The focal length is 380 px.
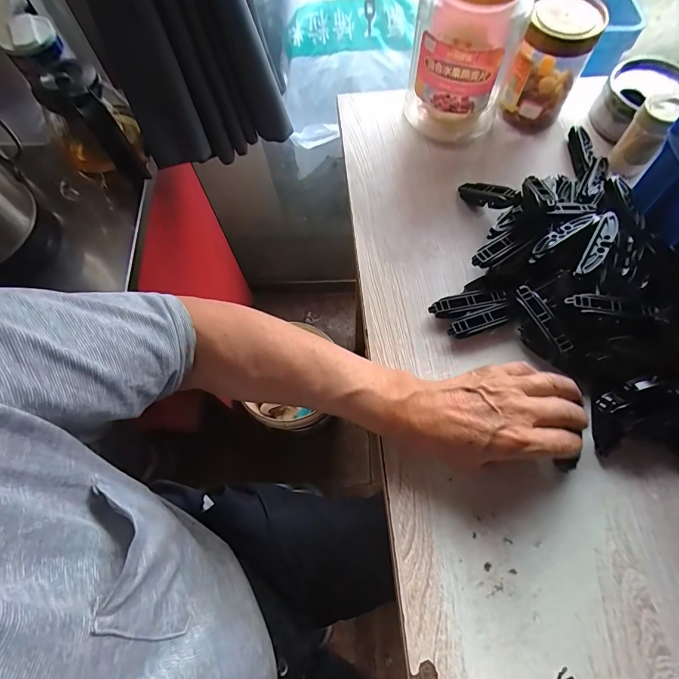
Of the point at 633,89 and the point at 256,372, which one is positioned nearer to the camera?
the point at 256,372

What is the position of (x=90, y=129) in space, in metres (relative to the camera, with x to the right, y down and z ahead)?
(-0.289, -0.240, 0.476)

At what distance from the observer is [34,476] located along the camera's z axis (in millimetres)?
218

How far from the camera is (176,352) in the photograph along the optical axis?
0.304 meters

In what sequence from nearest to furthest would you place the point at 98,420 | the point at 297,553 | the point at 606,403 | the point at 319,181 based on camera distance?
the point at 98,420, the point at 606,403, the point at 297,553, the point at 319,181

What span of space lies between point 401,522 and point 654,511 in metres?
0.222

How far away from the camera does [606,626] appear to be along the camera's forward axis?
0.281 metres

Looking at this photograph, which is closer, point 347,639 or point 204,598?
point 204,598

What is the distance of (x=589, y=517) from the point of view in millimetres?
314

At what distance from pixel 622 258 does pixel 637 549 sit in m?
0.262

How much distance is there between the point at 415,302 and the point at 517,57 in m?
0.315

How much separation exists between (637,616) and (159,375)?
1.398 feet

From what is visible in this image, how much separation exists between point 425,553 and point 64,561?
25.6 cm

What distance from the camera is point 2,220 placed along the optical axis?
0.454 m

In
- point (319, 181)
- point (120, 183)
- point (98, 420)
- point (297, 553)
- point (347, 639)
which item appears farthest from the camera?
point (319, 181)

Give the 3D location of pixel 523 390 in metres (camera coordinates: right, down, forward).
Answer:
(0.153, 0.044, 0.309)

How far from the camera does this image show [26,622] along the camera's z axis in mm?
172

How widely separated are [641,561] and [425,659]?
0.199m

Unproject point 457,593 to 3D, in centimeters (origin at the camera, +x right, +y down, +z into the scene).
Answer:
(9.8, 21.0, 29.5)

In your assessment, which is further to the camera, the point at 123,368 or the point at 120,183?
the point at 120,183

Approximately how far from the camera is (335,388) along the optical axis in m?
0.323

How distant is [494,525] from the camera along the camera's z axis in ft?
1.035

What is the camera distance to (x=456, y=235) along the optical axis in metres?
0.448
